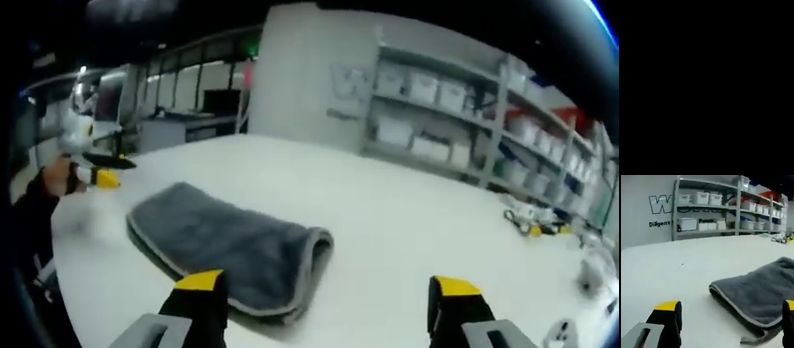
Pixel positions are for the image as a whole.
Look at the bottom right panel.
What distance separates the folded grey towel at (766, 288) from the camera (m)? Approximately 0.224 metres
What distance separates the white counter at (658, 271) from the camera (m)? Approximately 0.390 metres
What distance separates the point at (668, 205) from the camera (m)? Approximately 2.222 metres
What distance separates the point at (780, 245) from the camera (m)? Approximately 0.792 metres
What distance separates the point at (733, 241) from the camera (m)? Approximately 0.917 metres
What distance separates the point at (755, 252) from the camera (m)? Approximately 0.597 metres
